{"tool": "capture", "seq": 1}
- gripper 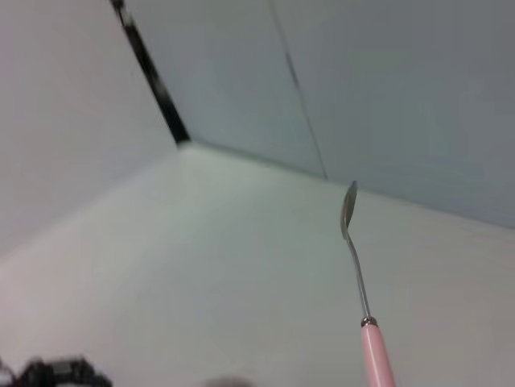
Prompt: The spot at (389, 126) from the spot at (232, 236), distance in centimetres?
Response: 25.2 centimeters

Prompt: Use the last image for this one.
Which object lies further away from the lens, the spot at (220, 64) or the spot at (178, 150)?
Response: the spot at (178, 150)

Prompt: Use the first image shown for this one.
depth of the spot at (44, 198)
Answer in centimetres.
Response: 86.0 centimeters

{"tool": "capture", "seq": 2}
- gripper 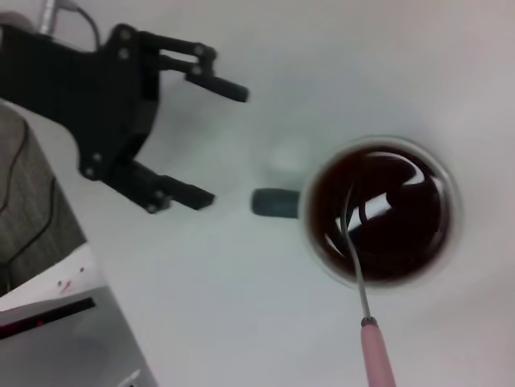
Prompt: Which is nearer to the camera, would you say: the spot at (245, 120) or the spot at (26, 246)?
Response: the spot at (245, 120)

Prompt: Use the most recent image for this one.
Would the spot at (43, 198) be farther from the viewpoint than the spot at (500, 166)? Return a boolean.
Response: true

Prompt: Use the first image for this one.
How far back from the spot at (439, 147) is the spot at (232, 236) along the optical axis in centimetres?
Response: 13.0 centimeters

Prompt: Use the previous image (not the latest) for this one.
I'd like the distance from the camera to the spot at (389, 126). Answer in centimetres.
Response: 56.7 centimeters

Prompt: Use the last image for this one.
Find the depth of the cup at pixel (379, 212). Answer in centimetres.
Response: 30.6 centimeters

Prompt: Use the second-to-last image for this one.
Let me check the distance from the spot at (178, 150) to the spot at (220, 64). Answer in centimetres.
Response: 25.7 centimeters

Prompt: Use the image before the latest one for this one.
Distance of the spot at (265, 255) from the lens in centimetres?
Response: 60.9 centimeters

